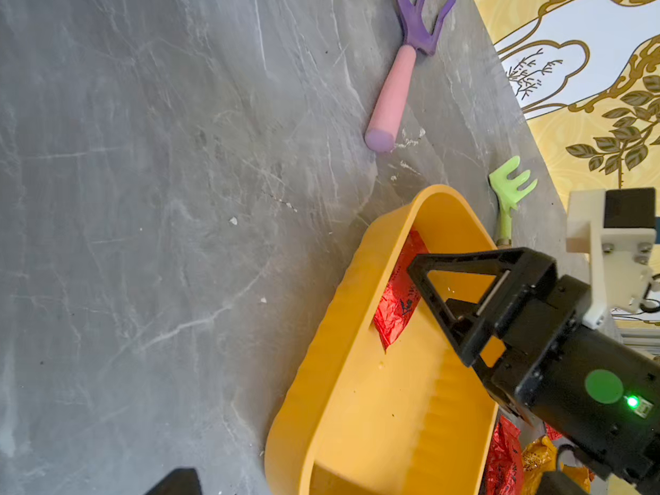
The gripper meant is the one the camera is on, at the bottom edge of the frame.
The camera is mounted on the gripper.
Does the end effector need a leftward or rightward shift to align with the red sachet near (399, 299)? Right.
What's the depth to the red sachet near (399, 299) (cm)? Approximately 27.2cm.
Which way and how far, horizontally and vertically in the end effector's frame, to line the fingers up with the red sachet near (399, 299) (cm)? 2.9cm to the right, 4.1cm down.
